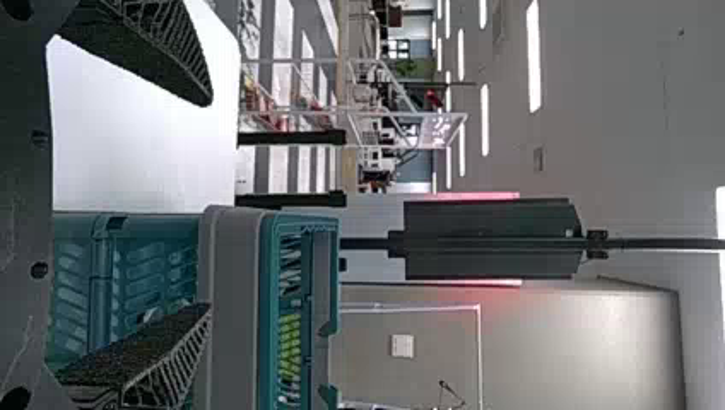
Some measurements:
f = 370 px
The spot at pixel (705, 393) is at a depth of 1.9 m.
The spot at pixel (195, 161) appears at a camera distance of 0.6 m.
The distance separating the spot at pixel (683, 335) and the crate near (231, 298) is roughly 2.6 m.
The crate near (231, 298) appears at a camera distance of 0.3 m.
